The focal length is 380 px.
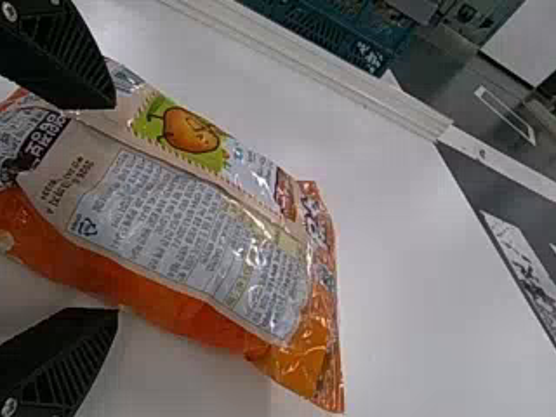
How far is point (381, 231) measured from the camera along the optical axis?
37.6 cm

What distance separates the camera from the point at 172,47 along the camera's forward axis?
16.41 inches

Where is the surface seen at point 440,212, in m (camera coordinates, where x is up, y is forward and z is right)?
(-0.005, 0.469, 0.196)

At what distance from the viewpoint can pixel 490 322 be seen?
1.198 feet

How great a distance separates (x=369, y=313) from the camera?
290mm

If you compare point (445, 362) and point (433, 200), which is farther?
point (433, 200)

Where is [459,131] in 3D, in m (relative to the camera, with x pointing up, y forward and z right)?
(0.764, 3.810, 1.781)

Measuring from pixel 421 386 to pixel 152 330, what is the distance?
0.623 feet

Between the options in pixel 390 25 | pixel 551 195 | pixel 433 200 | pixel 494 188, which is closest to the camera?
pixel 433 200

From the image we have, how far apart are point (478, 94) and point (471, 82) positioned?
52.3 cm

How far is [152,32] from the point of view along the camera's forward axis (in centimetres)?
41.8

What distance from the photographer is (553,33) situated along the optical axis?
8755mm

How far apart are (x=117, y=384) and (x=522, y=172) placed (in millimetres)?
4569

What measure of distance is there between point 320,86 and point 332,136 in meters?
0.13

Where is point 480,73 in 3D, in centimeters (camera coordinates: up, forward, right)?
(261.2, 748.5, 390.2)

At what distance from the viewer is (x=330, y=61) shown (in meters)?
0.55

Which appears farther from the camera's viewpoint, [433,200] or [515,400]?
[433,200]

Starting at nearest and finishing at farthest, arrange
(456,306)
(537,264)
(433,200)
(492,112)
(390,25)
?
(456,306)
(433,200)
(390,25)
(537,264)
(492,112)

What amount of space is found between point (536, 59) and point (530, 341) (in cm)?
1114.0

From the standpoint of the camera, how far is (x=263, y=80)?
0.47m

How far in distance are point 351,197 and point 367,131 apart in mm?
176

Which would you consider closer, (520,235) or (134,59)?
(134,59)

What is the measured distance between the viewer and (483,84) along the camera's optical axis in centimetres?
681.2
